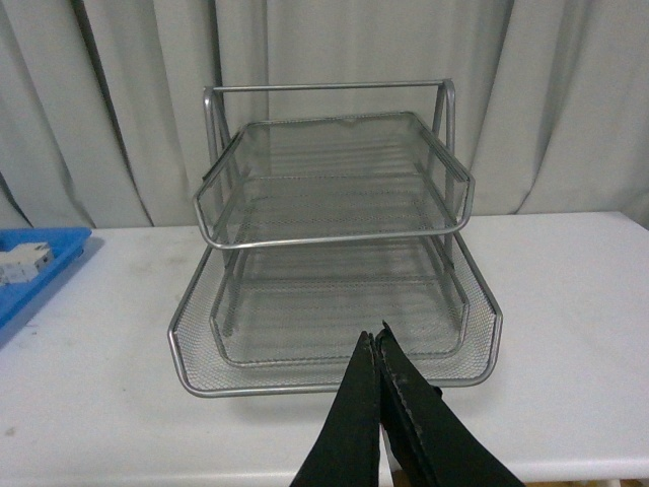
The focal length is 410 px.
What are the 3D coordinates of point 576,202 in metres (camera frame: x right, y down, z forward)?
(0.445, -0.081, 0.708)

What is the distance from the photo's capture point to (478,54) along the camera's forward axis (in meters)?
0.580

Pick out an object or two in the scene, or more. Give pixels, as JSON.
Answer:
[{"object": "rack", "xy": [335, 245]}]

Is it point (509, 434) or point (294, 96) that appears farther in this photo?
point (294, 96)

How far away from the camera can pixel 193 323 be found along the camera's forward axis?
0.340 metres

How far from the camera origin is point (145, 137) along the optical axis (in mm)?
637

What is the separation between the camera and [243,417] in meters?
0.395

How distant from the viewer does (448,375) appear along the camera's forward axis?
1.003ft

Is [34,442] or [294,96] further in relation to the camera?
[294,96]

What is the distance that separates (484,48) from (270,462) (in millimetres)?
595

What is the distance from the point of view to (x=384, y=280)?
579 millimetres

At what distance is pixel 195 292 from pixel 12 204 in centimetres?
58.1

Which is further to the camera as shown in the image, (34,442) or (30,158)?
(30,158)

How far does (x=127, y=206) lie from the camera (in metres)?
0.713

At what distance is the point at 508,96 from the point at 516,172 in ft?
0.438

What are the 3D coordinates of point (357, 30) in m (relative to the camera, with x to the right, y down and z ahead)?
(0.046, -0.307, 0.566)

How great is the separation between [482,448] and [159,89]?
25.96 inches

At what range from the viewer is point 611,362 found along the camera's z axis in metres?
0.441
